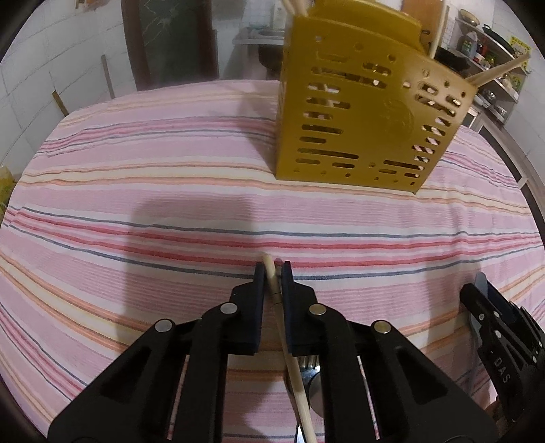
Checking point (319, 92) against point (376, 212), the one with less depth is point (319, 92).
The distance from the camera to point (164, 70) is 1080 mm.
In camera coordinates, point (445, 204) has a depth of 172 mm.
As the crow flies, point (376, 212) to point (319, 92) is 105 mm.
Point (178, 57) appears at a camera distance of 1021 mm.
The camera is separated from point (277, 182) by 171 mm.
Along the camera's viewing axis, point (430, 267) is 133 mm out.
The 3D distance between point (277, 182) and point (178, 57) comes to 1499 mm.
